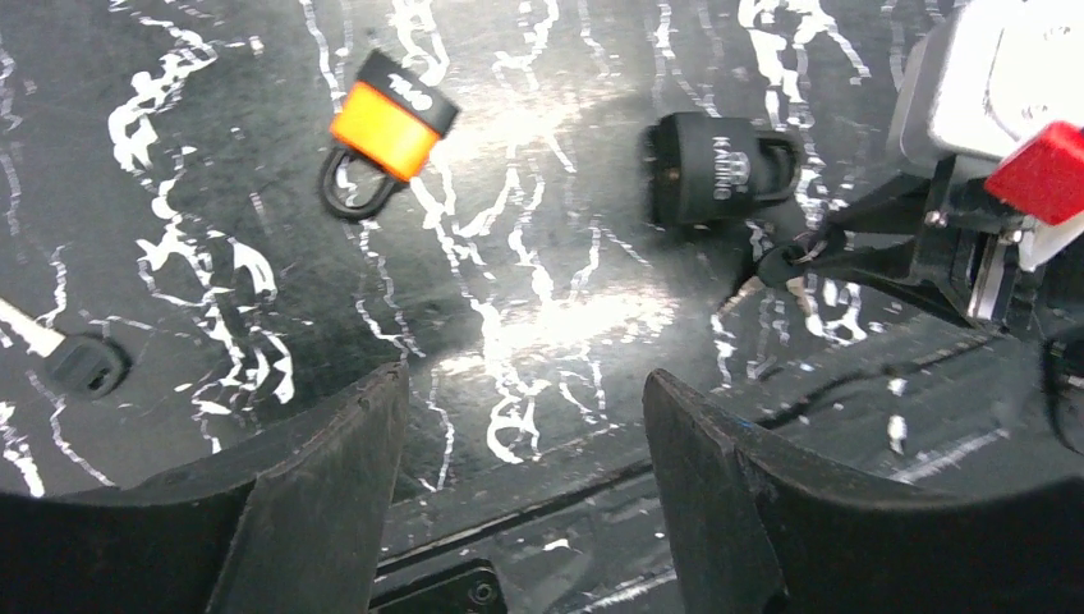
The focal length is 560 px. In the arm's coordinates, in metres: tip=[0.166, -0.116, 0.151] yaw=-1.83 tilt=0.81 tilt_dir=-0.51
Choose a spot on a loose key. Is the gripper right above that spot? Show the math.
Loose key: pixel (79, 365)
Going straight down, the gripper lands at: (459, 320)
Error right in the picture ≈ -0.171 m
Error up in the picture ≈ -0.015 m
Picture right, in the arm's axes = (cos(yaw), sin(yaw)) = (cos(-1.83), sin(-1.83)) = (-0.256, -0.967)
Picture up, in the arm's axes = (-sin(yaw), cos(yaw)) = (0.967, -0.256)
Move = error right × picture right + error up × picture up = -0.171 × (-0.256, -0.967) + (-0.015) × (0.967, -0.256) = (0.029, 0.169) m
Goal = tip + move = (0.166, -0.116) + (0.029, 0.169) = (0.195, 0.053) m
Length of the move = √(0.029² + 0.169²) = 0.171 m
Lined up (within 0.02 m)? 0.171 ≥ 0.02, so no
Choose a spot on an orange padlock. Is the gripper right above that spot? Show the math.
Orange padlock: pixel (384, 128)
Going straight down, the gripper lands at: (459, 320)
Error right in the picture ≈ -0.035 m
Error up in the picture ≈ 0.090 m
Picture right, in the arm's axes = (cos(yaw), sin(yaw)) = (cos(-1.83), sin(-1.83)) = (-0.256, -0.967)
Picture up, in the arm's axes = (-sin(yaw), cos(yaw)) = (0.967, -0.256)
Move = error right × picture right + error up × picture up = -0.035 × (-0.256, -0.967) + 0.090 × (0.967, -0.256) = (0.096, 0.011) m
Goal = tip + move = (0.166, -0.116) + (0.096, 0.011) = (0.262, -0.105) m
Length of the move = √(0.096² + 0.011²) = 0.097 m
Lined up (within 0.02 m)? 0.097 ≥ 0.02, so no
